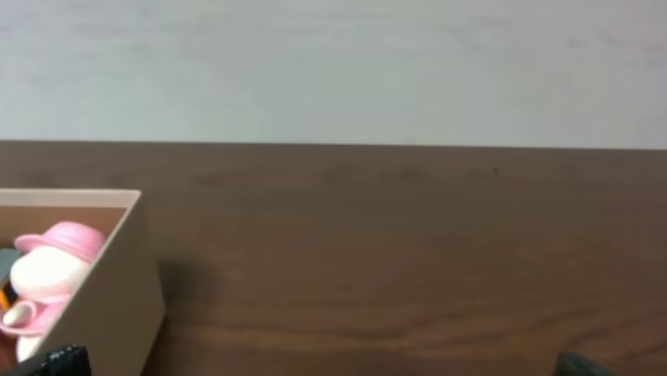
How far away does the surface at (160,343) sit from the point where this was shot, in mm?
The surface at (160,343) has a depth from the camera of 318 millimeters.

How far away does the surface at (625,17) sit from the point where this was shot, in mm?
The surface at (625,17) has a depth from the camera of 550 millimeters.

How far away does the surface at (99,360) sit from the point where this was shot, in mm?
The surface at (99,360) has a depth from the camera of 234 millimeters.

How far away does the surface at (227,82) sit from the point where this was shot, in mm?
The surface at (227,82) has a depth from the camera of 571 millimeters.

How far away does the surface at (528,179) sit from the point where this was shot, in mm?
The surface at (528,179) has a depth from the camera of 545 millimeters.

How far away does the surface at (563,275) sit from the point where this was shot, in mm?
The surface at (563,275) has a depth from the camera of 396 millimeters.

